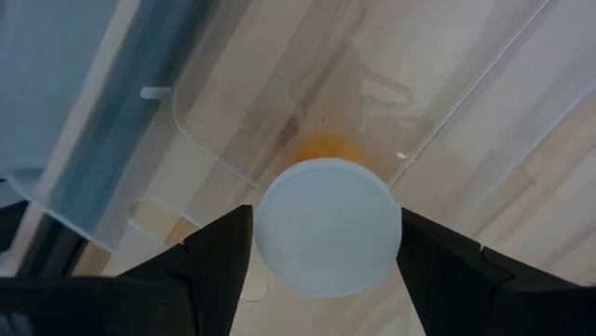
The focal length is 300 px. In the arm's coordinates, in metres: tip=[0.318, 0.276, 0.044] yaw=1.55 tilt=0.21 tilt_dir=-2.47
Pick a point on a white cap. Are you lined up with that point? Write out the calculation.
White cap: at (328, 227)
Spot straight below the gripper: (327, 223)
Offset right in the picture ~ 0.002 m
Offset up in the picture ~ 0.008 m
Picture right, in the arm's axes = (cos(yaw), sin(yaw)) = (cos(1.55), sin(1.55)) = (0.021, 1.000)
Picture up, in the arm's axes = (-sin(yaw), cos(yaw)) = (-1.000, 0.021)
Move = offset right * picture right + offset up * picture up = 0.002 * (0.021, 1.000) + 0.008 * (-1.000, 0.021) = (-0.008, 0.002) m
Goal = tip + move = (0.318, 0.276) + (-0.008, 0.002) = (0.310, 0.278) m
Distance to move = sqrt((-0.008)**2 + 0.002**2) = 0.008 m
Lined up (within 0.02 m)? 0.008 < 0.02, so yes
